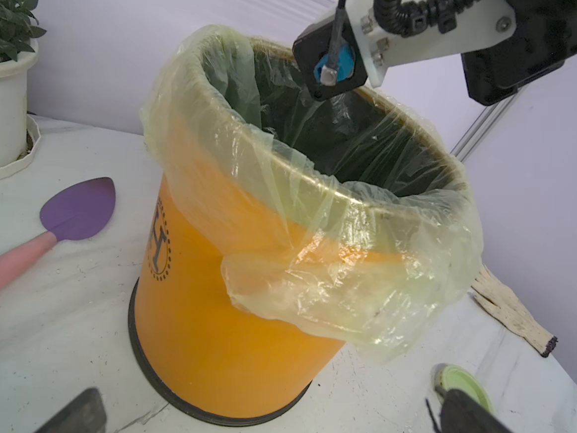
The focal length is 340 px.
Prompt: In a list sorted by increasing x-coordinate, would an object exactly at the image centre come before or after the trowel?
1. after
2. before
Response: 1. after

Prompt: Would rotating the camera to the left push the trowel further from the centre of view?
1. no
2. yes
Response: 1. no

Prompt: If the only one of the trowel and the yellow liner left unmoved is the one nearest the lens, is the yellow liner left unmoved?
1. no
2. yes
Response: 2. yes

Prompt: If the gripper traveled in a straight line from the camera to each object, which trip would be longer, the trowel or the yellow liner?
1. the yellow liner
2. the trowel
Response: 2. the trowel

